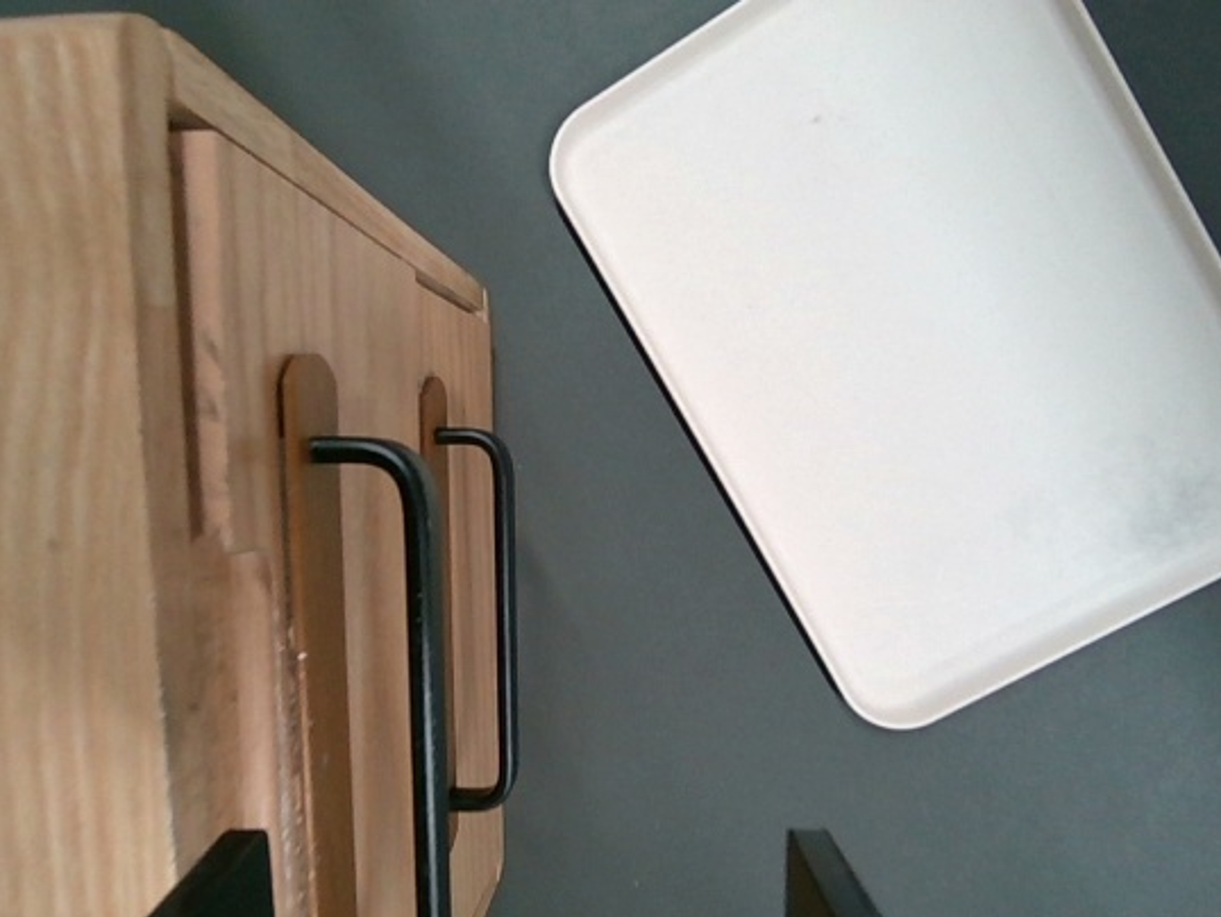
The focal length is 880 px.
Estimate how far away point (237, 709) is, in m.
0.208
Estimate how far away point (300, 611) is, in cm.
22.0
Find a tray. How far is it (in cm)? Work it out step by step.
Position in the image: (897, 244)
Endpoints: (699, 444), (1176, 184)
Size in pixels = sqrt((1176 - 699)**2 + (444 - 184)**2) = 543 px
Physical size ~ 26.9 cm
Distance = focal length * physical size / size in pixels = 880 * 26.9 / 543 = 43.6 cm
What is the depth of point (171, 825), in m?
0.179
